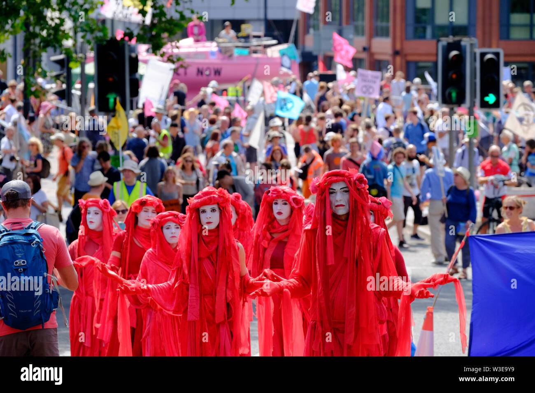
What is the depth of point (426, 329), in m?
6.711
